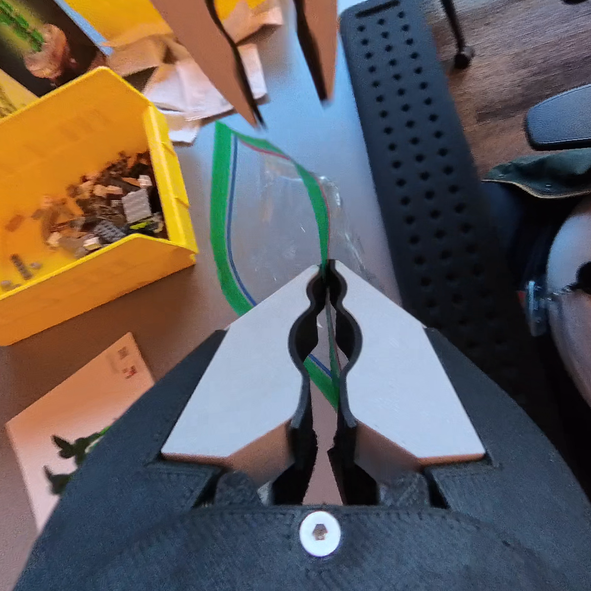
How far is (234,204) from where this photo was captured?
0.29m

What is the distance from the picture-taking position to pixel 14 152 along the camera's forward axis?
1.440 ft

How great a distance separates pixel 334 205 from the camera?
0.37 metres

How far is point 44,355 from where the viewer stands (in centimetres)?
44.4

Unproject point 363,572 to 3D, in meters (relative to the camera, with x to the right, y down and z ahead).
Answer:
(0.009, 0.037, 0.045)

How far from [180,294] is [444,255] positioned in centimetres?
29.0

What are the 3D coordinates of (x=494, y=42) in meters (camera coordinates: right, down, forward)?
(0.704, -0.887, 1.125)

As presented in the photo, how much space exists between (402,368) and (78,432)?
17.00 inches

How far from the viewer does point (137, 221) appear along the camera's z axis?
0.42 metres

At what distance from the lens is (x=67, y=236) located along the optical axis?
47.3cm

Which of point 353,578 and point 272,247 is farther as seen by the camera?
point 272,247

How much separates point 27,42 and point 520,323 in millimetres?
635

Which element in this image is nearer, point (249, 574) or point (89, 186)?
point (249, 574)

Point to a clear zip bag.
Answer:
(272, 215)

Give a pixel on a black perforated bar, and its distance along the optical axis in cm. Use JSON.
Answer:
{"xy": [412, 153], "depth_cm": 33.8}

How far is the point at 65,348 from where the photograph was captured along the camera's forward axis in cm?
43.7

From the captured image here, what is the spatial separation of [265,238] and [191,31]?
5.83 inches

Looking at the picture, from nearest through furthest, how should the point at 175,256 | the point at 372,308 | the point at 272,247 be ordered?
the point at 372,308, the point at 272,247, the point at 175,256

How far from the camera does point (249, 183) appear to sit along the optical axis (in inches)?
10.80
